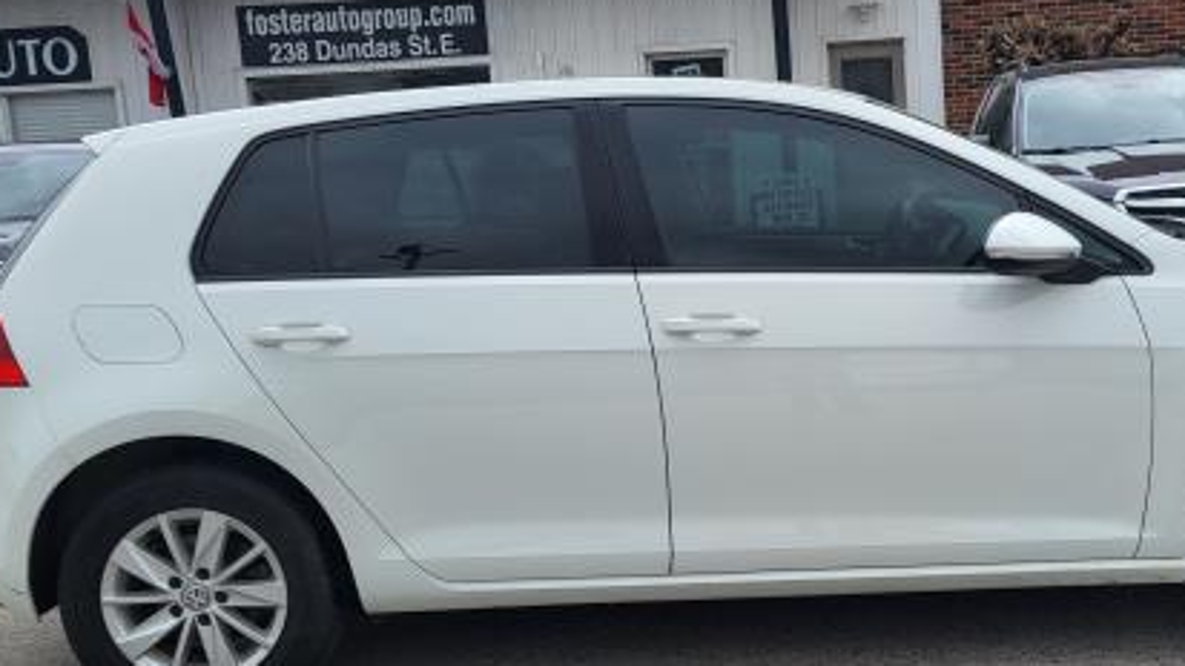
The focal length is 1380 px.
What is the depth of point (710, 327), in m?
3.013
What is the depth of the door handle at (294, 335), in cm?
303.0
